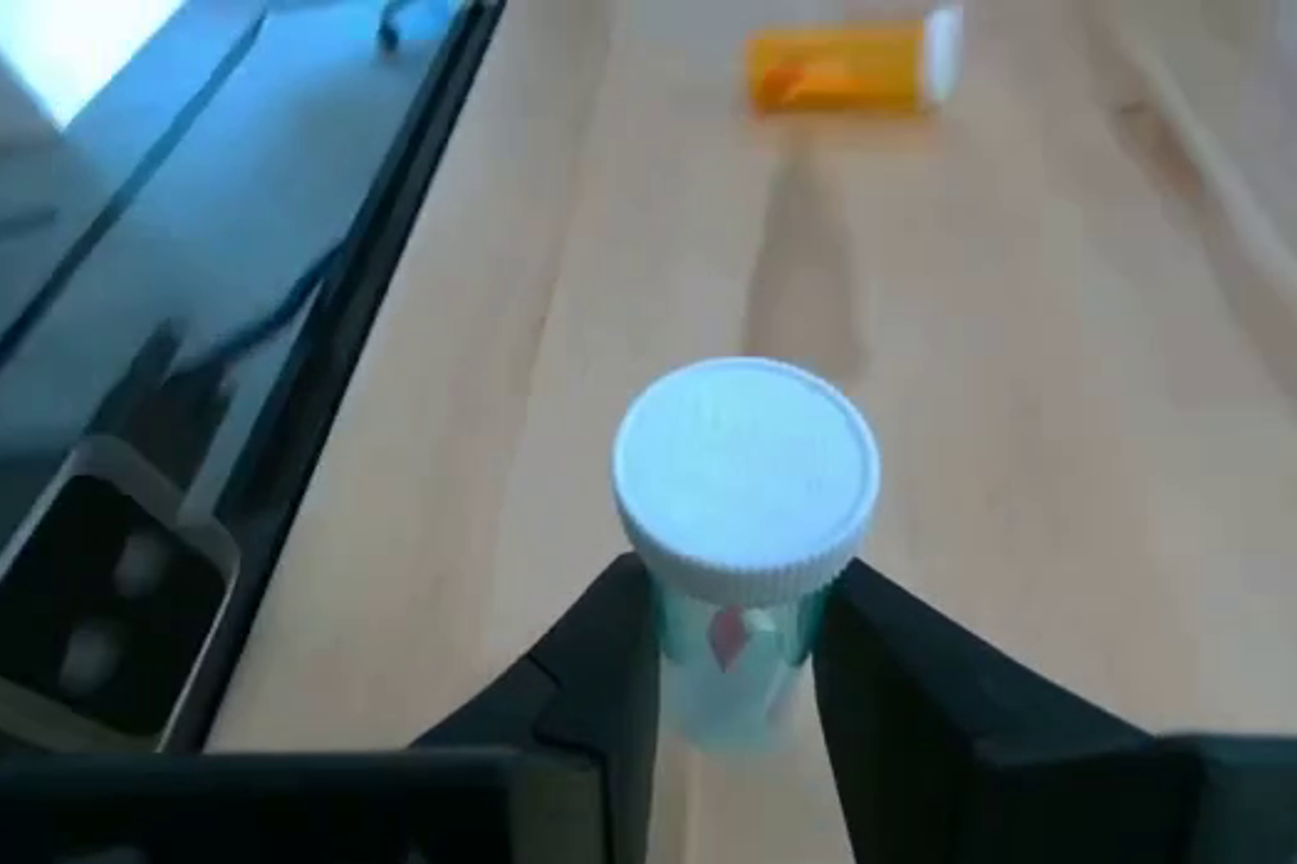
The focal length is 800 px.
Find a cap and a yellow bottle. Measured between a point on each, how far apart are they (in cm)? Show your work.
Cap: at (748, 469), depth ≈ 7.8 cm
Yellow bottle: at (852, 65), depth ≈ 24.6 cm
Gap across the image ≈ 13.0 cm
Depth gap = 24.6 − 7.8 = 16.8 cm
Total distance = √(gap across the image² + depth gap²) = √(13.0² + 16.8²) = 21.2 cm
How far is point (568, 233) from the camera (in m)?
0.24
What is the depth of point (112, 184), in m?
1.89
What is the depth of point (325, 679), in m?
0.16
